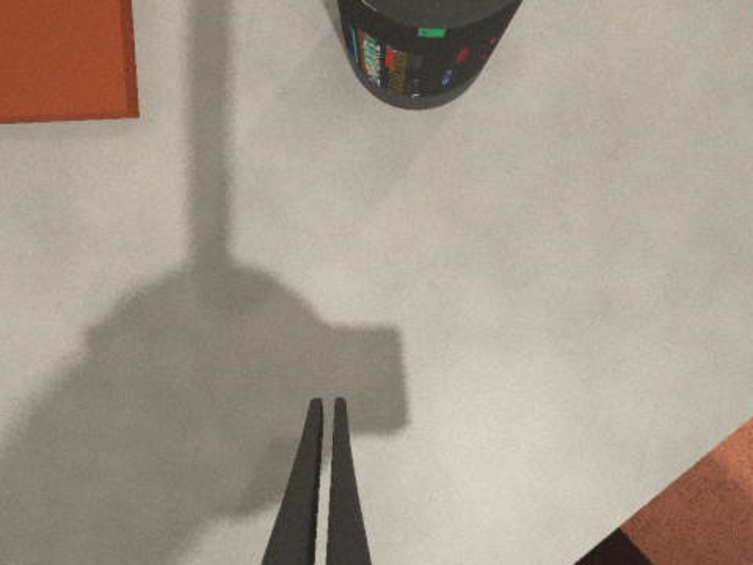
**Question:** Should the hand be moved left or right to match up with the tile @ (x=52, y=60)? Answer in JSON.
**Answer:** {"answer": "left"}

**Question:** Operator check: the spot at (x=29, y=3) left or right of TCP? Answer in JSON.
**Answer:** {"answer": "left"}

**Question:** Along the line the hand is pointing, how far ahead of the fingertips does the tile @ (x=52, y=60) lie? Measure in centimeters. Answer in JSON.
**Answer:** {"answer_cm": 8.0}

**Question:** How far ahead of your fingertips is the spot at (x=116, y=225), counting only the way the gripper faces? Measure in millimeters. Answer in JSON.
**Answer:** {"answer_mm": 57}

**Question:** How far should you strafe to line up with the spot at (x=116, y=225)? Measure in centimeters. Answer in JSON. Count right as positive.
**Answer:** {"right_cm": -7.8}

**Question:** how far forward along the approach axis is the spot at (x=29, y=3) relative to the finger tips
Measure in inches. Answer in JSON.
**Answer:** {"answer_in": 3.6}

